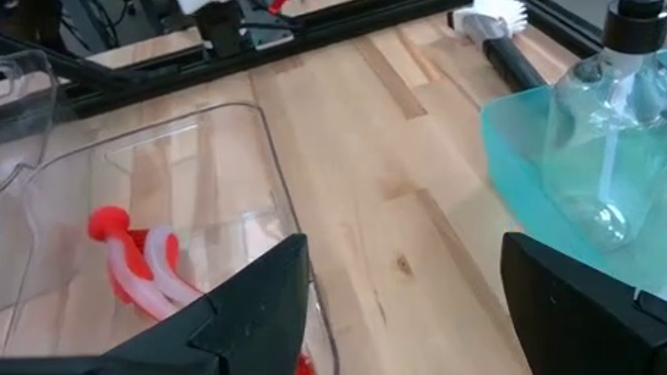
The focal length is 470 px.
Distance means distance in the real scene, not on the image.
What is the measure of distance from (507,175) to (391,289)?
0.119m

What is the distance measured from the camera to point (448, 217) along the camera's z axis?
0.368 m

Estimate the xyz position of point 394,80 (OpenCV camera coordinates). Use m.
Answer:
(0.070, -0.121, 0.522)

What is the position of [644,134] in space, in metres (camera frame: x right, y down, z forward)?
(0.176, -0.030, 0.249)

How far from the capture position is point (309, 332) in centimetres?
32.2

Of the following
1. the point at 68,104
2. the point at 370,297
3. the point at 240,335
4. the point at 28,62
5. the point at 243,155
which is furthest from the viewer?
the point at 68,104

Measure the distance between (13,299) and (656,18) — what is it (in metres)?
0.488

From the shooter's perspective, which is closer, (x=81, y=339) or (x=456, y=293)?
(x=456, y=293)

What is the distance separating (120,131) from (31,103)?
0.428 ft

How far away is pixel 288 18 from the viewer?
0.621 metres

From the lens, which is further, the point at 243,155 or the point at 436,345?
the point at 243,155

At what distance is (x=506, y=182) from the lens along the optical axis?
1.137 ft

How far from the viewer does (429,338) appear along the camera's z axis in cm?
30.0

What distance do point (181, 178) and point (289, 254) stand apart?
40.3cm

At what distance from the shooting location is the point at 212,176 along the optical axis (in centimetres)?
46.3

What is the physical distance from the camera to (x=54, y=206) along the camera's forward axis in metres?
0.478

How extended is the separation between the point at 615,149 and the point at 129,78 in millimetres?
534

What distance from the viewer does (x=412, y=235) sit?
362 mm

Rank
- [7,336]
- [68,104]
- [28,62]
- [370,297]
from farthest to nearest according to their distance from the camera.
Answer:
[68,104], [28,62], [7,336], [370,297]

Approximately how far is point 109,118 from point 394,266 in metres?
0.415

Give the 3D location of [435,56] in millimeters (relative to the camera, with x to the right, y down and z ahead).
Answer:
(121, -154, 541)

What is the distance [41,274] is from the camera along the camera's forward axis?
1.361ft

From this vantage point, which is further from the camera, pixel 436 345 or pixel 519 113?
pixel 519 113
